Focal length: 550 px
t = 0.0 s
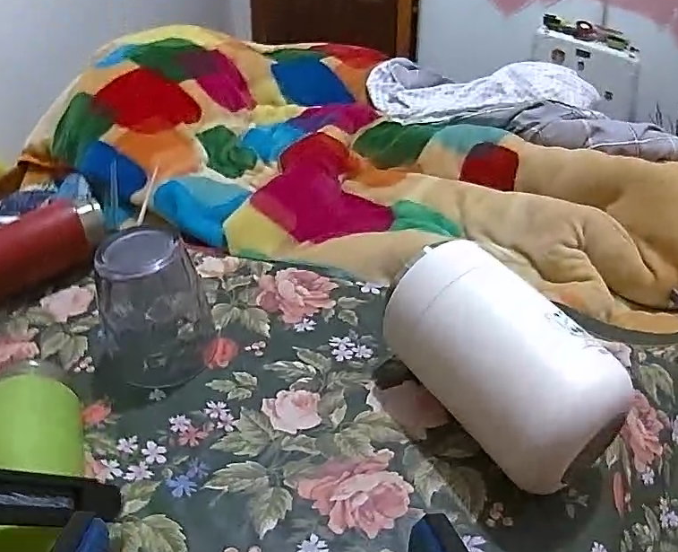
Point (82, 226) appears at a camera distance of 0.421 m.
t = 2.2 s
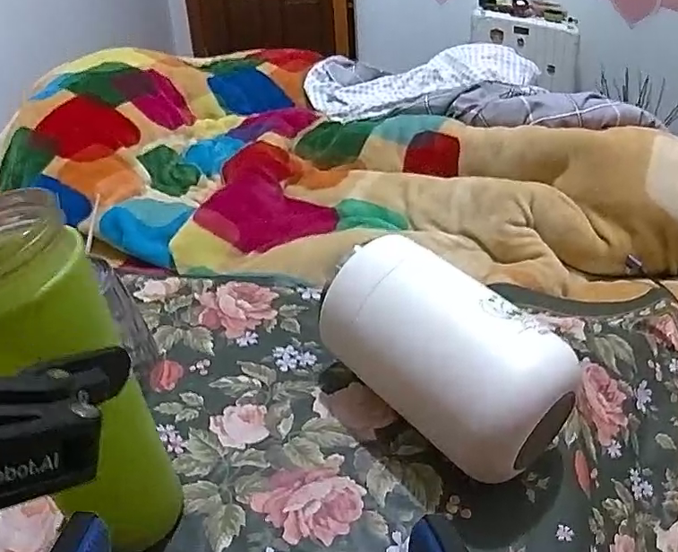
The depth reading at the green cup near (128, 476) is 0.221 m.
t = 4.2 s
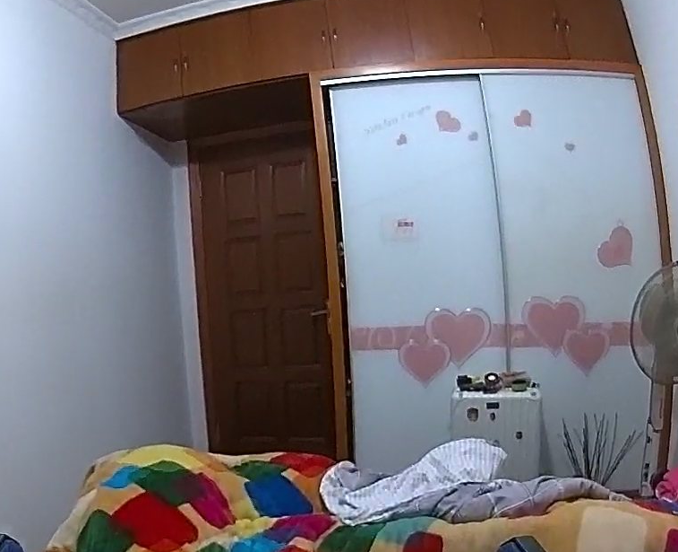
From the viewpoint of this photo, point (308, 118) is 3.118 m away.
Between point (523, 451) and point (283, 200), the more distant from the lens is point (283, 200).
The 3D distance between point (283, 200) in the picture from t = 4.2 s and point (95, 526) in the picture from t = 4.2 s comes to 2.423 m.
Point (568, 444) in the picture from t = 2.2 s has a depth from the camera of 0.300 m.
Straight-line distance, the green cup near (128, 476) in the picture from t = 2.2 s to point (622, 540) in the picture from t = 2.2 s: 0.303 m.
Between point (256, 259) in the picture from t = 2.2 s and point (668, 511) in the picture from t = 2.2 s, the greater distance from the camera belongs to point (256, 259) in the picture from t = 2.2 s.
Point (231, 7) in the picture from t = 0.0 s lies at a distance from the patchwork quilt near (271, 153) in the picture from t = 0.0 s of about 2.361 m.
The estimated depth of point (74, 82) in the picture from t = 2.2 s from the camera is 0.889 m.
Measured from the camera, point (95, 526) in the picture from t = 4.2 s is 0.971 m away.
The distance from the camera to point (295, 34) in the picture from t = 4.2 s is 2.533 m.
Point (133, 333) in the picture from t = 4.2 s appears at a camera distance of 2.649 m.
